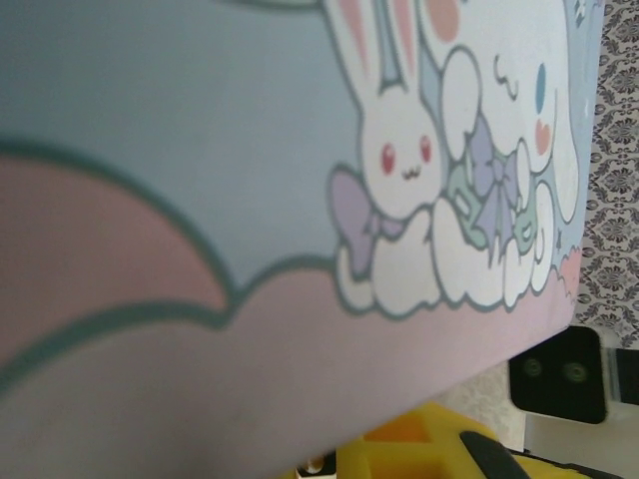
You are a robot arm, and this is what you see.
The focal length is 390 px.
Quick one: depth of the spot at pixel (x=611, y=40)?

19 inches.

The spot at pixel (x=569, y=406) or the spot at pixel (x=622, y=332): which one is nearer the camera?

The spot at pixel (x=569, y=406).

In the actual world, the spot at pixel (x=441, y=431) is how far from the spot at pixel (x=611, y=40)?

24 inches.

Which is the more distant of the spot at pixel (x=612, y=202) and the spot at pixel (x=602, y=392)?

The spot at pixel (x=612, y=202).

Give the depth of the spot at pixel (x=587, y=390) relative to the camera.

7 inches.

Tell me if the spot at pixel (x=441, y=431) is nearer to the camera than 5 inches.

Yep.

